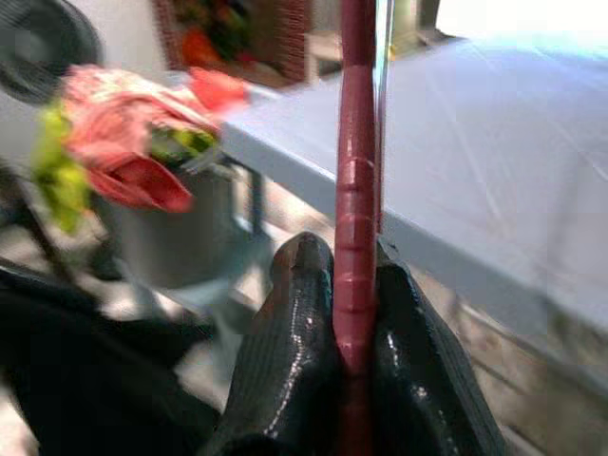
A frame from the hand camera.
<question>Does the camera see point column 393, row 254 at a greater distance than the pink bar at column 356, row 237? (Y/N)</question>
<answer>Y</answer>
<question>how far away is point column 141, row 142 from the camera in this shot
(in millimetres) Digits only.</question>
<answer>630</answer>
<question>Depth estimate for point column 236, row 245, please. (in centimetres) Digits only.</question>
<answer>91.5</answer>
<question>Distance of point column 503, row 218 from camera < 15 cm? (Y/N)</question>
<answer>N</answer>
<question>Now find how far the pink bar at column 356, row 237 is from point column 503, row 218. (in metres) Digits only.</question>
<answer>0.296</answer>
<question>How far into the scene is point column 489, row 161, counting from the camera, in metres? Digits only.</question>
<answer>0.390</answer>
